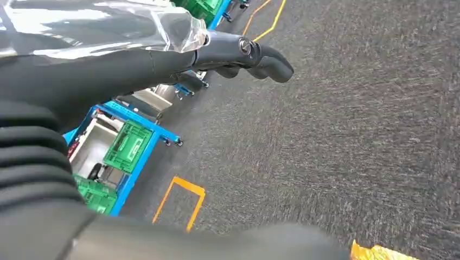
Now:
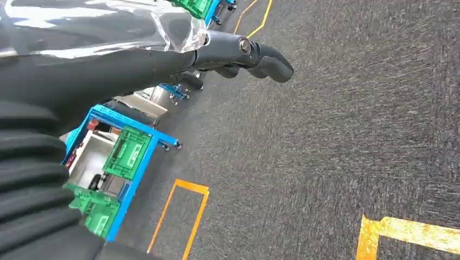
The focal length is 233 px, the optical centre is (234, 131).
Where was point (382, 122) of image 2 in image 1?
[383, 145]
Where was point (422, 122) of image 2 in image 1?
[423, 151]
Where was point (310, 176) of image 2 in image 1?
[305, 192]
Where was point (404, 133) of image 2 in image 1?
[404, 160]
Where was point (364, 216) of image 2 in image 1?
[355, 242]
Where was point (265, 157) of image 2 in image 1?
[263, 166]
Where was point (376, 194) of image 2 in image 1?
[369, 220]
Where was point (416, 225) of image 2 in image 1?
[406, 259]
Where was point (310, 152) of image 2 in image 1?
[307, 167]
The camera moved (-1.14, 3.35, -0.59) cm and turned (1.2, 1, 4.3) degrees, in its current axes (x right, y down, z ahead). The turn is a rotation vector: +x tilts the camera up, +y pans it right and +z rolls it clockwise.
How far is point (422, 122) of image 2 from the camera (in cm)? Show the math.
Match in image 1: (423, 151)
Lens distortion: small
Corrected for the turn = (423, 151) rotated by (-1.2, -1, -4.3) degrees = (418, 142)
Disparity in y = 142 − 122 = 20 px
Pixels from centre = 142 − 131 = 11 px
Depth = (focal length × move down − pixels from centre × move ahead) / disparity = (233 × 3.35 − 11 × (-0.59)) / 20 = (780.55 − (-6.49)) / 20 = 787.04 / 20 = 39.4 cm
